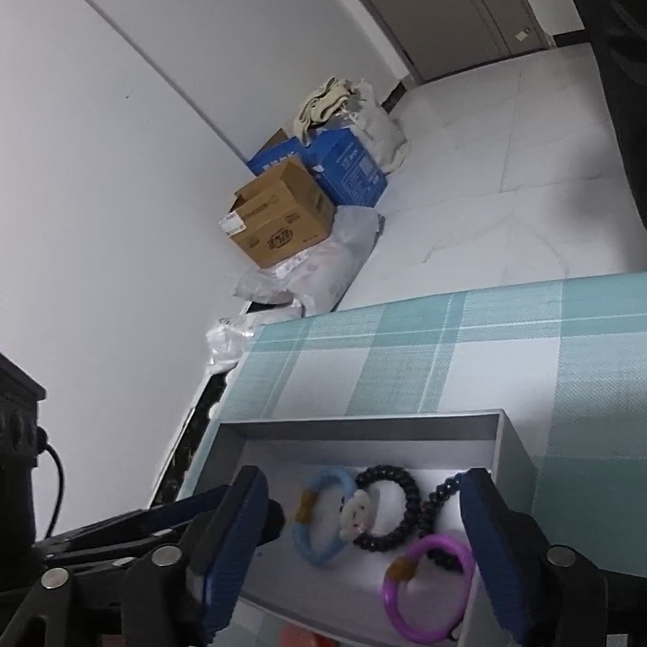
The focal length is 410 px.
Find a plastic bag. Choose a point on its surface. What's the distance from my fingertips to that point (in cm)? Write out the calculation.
Where the fingertips would meet: pixel (368, 481), depth ≈ 12.9 cm
Plastic bag: pixel (315, 276), depth ≈ 106.3 cm
Forward = object depth − fingertip depth = 106.3 − 12.9 = 93.4 cm
Right of the fingertips ≈ -13.4 cm
Down from the fingertips ≈ -28.5 cm
Total distance = √(forward² + right² + down²) = √(93.4² + (-13.4)² + (-28.5)²) = 98.6 cm
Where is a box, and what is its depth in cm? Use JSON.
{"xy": [282, 214], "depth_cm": 105.3}
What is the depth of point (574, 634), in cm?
5.1
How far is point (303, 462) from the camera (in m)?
0.269
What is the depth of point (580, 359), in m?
0.204
